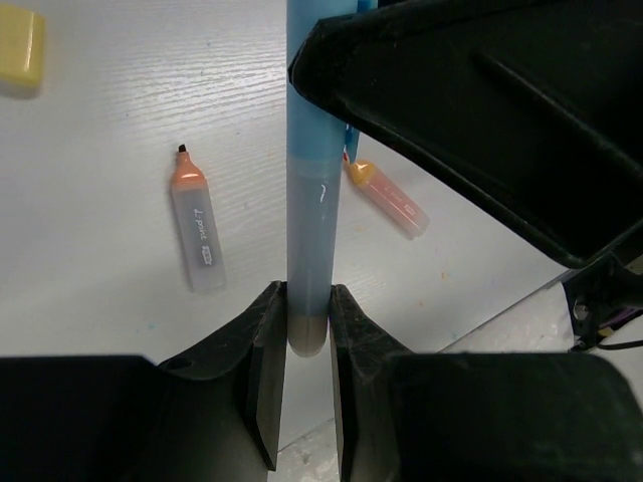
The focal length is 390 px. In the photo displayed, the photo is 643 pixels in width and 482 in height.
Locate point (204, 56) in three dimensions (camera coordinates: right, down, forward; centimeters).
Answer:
(-8.4, -13.4, 27.5)

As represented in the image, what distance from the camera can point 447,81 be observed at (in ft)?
0.259

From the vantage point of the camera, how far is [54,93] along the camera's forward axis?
234mm

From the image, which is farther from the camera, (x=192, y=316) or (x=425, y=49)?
(x=192, y=316)

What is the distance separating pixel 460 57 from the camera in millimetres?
76

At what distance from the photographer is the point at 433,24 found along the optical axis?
0.074 m

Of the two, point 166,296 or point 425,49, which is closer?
point 425,49

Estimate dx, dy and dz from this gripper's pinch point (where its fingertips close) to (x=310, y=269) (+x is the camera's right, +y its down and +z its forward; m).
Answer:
(0.002, -0.009, -0.030)

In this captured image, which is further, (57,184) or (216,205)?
(216,205)

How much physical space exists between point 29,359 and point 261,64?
29.9 centimetres

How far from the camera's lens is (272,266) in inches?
11.80

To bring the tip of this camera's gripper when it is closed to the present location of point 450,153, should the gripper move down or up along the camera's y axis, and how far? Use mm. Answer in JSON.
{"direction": "up", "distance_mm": 37}

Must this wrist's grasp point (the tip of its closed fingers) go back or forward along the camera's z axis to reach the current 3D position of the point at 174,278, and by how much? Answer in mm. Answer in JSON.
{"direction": "forward", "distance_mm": 117}

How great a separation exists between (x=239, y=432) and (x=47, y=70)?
266 mm

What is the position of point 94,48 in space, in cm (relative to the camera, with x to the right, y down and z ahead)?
(-14.4, -12.4, 24.4)

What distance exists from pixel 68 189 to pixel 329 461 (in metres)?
0.245

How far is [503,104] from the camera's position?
0.080 m

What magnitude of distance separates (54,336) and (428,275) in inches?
11.68

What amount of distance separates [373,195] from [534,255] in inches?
9.25

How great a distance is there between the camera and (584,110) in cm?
7.9

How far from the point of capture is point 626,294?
0.472 m

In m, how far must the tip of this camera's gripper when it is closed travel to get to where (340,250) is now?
0.179

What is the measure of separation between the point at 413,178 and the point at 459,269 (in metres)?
0.105

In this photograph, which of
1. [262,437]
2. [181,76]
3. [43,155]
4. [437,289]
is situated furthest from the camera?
[437,289]

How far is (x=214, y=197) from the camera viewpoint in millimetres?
279

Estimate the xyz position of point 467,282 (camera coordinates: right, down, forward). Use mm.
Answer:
(145, 36, 396)

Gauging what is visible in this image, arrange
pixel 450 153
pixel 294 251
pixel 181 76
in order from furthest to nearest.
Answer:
pixel 181 76, pixel 294 251, pixel 450 153
